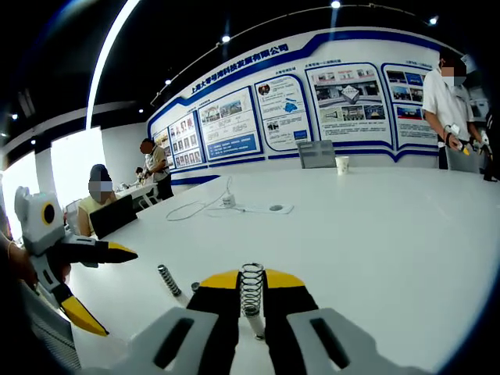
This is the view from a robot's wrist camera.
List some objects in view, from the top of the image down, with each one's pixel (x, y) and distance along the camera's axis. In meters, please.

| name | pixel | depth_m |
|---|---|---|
| gray office chair | [320, 154] | 1.710 |
| white paper cup | [341, 162] | 0.681 |
| white power adapter | [228, 200] | 0.536 |
| gray office chair | [140, 204] | 1.928 |
| white power strip | [276, 208] | 0.471 |

